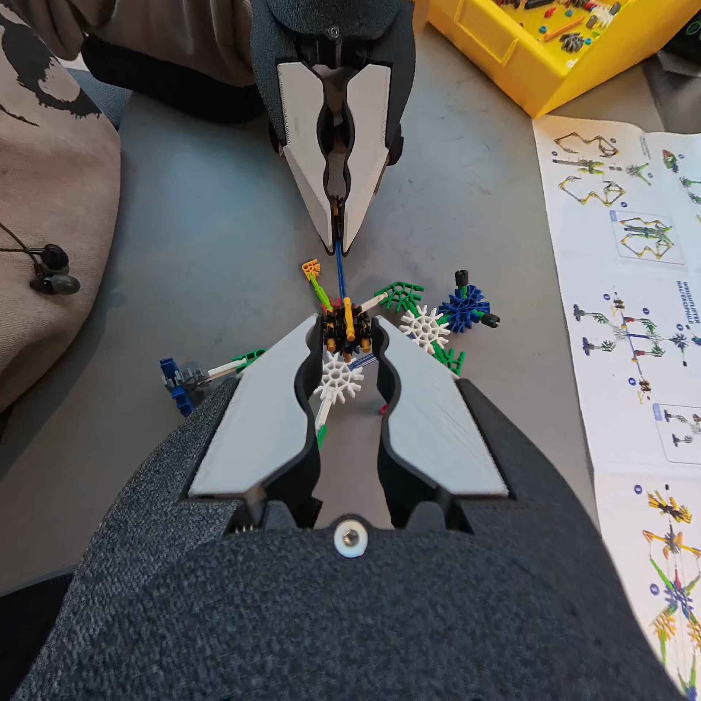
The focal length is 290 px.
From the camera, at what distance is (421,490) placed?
0.07m

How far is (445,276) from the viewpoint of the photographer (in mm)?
254

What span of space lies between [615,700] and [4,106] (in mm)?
320

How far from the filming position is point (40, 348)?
17.9cm

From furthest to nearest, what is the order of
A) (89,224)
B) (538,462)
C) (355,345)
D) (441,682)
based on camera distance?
(89,224)
(355,345)
(538,462)
(441,682)

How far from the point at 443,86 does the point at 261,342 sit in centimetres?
35.0

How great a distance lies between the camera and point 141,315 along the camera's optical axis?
8.37 inches

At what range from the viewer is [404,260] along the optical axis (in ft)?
0.83

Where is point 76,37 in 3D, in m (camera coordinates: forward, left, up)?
(0.260, 0.242, 0.276)

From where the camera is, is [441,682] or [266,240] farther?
[266,240]

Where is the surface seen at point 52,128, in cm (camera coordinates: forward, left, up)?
(18.8, 19.0, 14.2)

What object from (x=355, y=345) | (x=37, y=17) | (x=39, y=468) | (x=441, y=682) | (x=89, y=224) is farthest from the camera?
(x=37, y=17)

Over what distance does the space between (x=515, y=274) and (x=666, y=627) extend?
0.27 m

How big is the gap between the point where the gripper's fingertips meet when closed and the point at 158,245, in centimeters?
18.2

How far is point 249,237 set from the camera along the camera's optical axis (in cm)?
24.2

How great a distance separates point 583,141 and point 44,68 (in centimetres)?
47.5

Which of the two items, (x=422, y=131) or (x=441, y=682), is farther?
(x=422, y=131)

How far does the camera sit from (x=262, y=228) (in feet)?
0.81

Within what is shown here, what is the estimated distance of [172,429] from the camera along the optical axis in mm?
193

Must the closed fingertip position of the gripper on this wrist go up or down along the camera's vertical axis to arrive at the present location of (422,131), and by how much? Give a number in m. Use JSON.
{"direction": "up", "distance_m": 0.210}

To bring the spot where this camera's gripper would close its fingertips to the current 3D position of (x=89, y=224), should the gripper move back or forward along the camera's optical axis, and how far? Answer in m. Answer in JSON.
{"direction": "forward", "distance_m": 0.053}

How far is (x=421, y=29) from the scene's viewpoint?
1.153 feet

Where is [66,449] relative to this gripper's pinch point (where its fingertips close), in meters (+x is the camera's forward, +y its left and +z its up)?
(0.030, 0.176, -0.076)

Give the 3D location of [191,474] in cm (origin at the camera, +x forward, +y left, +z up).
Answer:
(6.7, 3.6, -2.8)

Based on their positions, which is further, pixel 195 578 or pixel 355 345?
pixel 355 345

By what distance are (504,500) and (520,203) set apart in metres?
0.32

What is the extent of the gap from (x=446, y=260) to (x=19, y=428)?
1.067 feet
